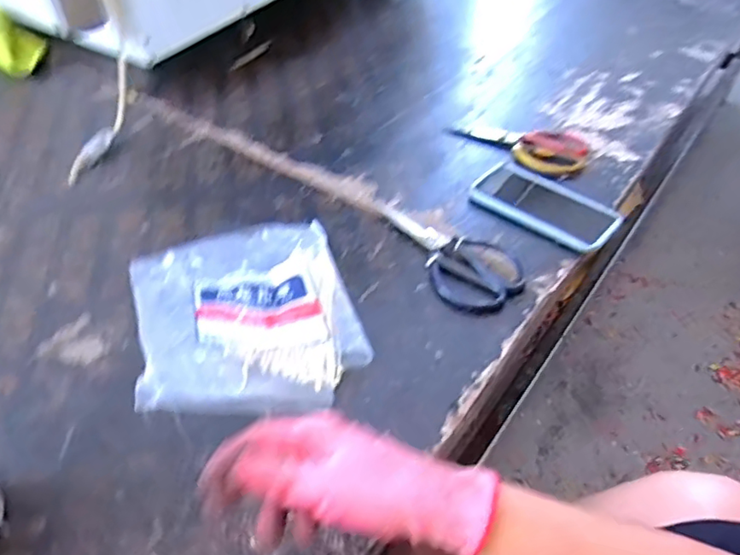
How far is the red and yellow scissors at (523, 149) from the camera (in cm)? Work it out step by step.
Edge pixels: (449, 134), (585, 141)
Actual span across the line of sight ≈ 18.6 cm
Span in the image = √((585 - 449)² + (141 - 134)²) = 136 px
Focal length ≈ 570 px
Distance = focal length · actual span / span in the image = 570 · 18.6 / 136 = 78.0 cm
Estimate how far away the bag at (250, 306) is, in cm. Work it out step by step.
Edge pixels: (137, 335), (367, 336)
Actual span across the line of sight ≈ 21.7 cm
Span in the image = √((367 - 137)² + (336 - 335)²) = 230 px
Distance = focal length · actual span / span in the image = 570 · 21.7 / 230 = 53.8 cm
